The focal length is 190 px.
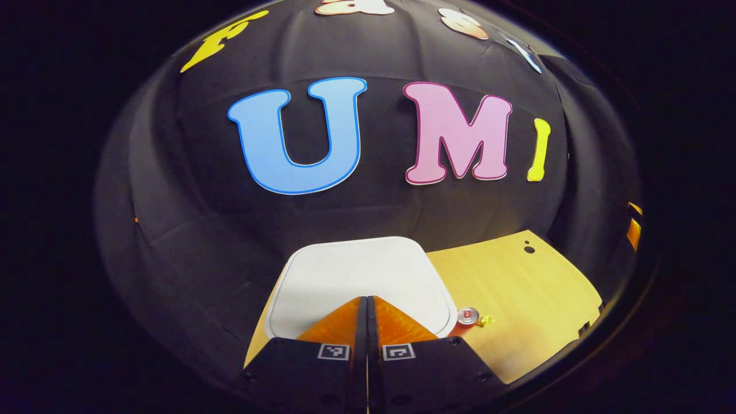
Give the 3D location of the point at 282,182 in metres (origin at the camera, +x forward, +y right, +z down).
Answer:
(0.415, -0.210, -0.085)

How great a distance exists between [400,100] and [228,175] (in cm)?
47.8

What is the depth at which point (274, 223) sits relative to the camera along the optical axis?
493mm

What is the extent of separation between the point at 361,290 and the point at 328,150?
337 millimetres

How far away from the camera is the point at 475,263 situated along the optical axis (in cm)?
57.0

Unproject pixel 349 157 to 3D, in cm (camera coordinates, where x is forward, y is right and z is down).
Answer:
(40.5, -4.2, -14.5)

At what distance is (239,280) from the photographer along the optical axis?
552 millimetres

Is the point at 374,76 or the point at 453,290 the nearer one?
the point at 374,76

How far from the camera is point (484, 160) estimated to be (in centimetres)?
44.0

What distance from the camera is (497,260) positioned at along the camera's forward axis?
0.56 m

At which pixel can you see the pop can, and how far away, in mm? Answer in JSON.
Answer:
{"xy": [467, 319], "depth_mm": 304}

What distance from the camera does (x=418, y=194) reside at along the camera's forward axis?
49.8cm

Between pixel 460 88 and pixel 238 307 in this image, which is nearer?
pixel 460 88

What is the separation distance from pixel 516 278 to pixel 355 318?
65.8 cm

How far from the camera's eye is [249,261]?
0.55 m

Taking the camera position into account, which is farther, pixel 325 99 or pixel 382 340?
pixel 325 99

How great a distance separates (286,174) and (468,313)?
574 mm

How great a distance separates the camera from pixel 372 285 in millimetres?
205
